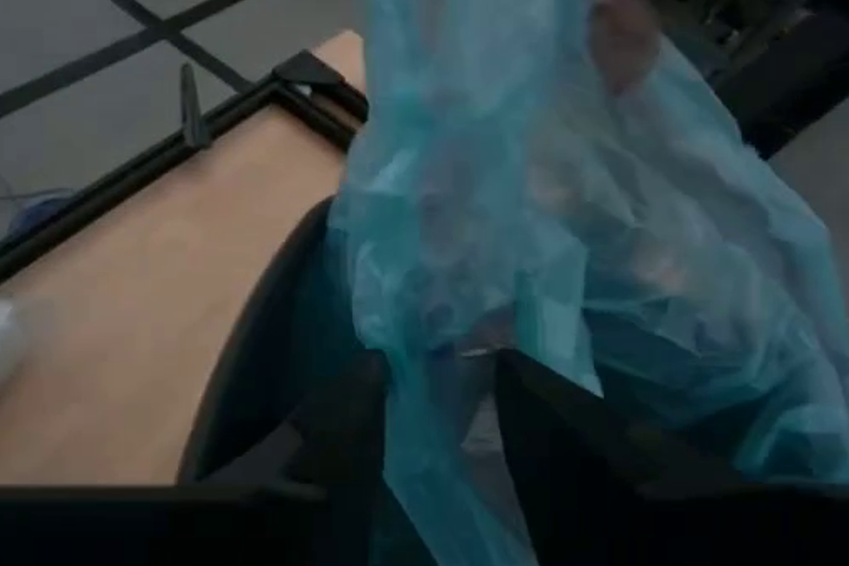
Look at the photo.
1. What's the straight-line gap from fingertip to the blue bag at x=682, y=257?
approx 2.5 inches
